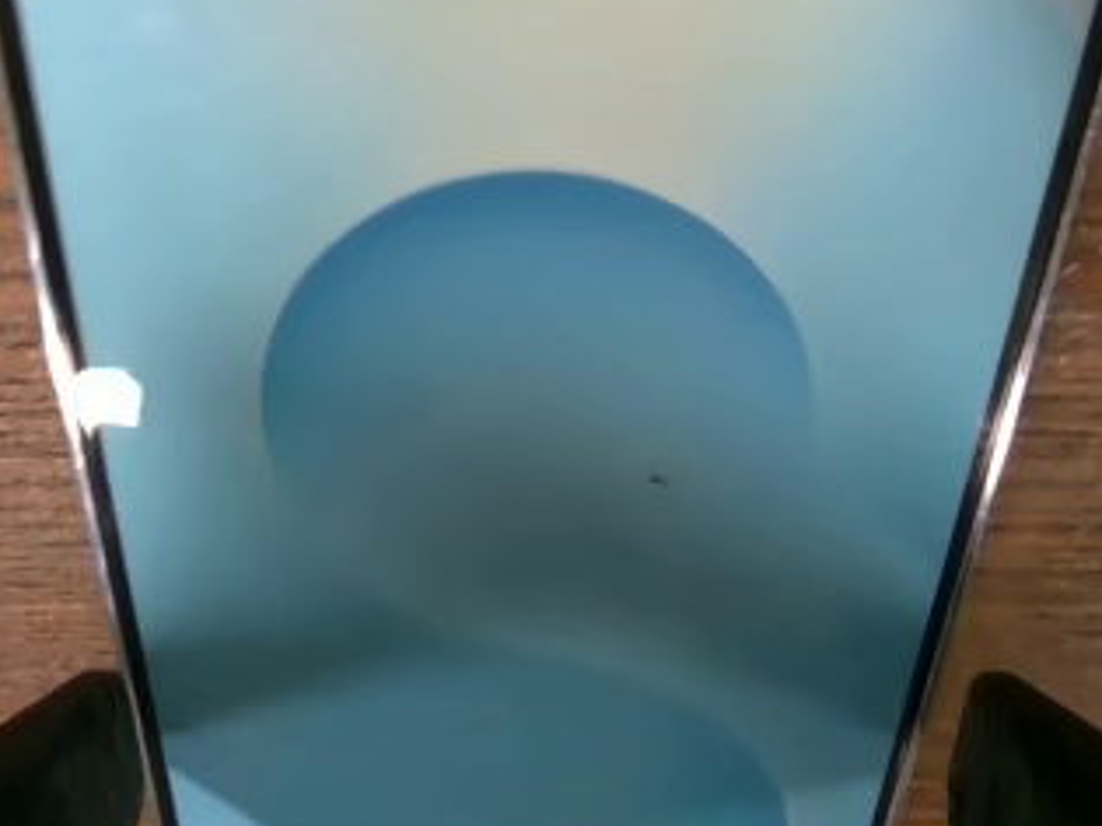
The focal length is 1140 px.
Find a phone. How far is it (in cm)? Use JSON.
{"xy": [561, 43], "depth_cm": 7.2}
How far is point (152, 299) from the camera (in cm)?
8.1
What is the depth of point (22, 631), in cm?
10.7
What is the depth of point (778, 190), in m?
0.077
